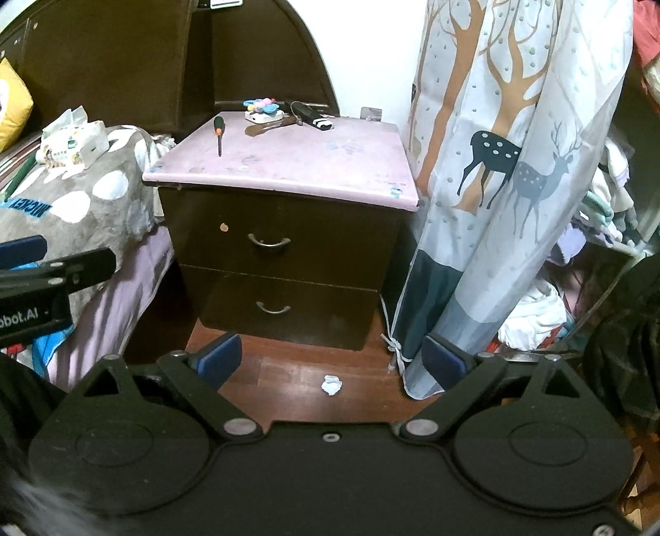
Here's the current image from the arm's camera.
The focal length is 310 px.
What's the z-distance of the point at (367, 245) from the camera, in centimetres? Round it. 51 centimetres from the camera.
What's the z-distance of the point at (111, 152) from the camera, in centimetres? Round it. 48 centimetres from the camera.
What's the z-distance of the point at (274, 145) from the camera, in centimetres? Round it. 57 centimetres from the camera.
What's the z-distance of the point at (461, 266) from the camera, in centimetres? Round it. 46 centimetres from the camera.
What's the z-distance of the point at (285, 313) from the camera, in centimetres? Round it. 65 centimetres from the camera.
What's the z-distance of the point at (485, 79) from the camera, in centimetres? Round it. 29 centimetres from the camera.
